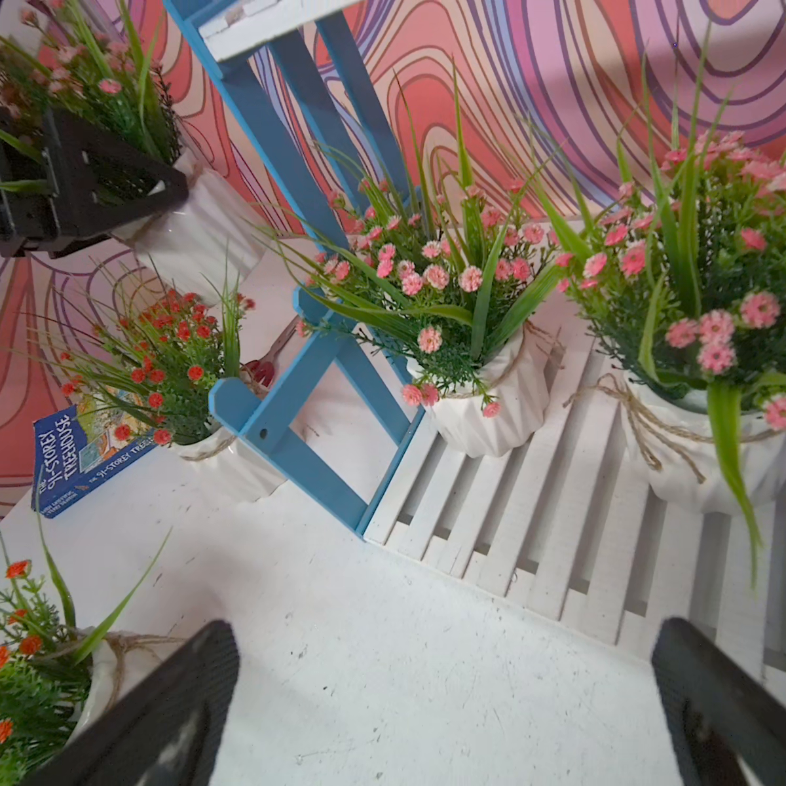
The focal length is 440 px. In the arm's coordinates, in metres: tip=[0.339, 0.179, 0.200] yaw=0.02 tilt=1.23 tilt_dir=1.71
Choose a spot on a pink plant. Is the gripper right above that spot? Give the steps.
Pink plant: at (783, 413)
Spot straight below the gripper: (568, 751)
Error right in the picture ≈ 0.098 m
Error up in the picture ≈ 0.064 m
Picture right, in the arm's axes = (cos(yaw), sin(yaw)) = (cos(0.02), sin(0.02)) = (1.000, 0.020)
Picture up, in the arm's axes = (-sin(yaw), cos(yaw)) = (-0.020, 1.000)
Move = error right × picture right + error up × picture up = 0.098 × (1.000, 0.020) + 0.064 × (-0.020, 1.000) = (0.097, 0.066) m
New position = tip + move = (0.339, 0.179) + (0.097, 0.066) = (0.436, 0.245) m
Distance to move = √(0.097² + 0.066²) = 0.117 m
Lined up (within 0.02 m)? 0.117 ≥ 0.02, so no
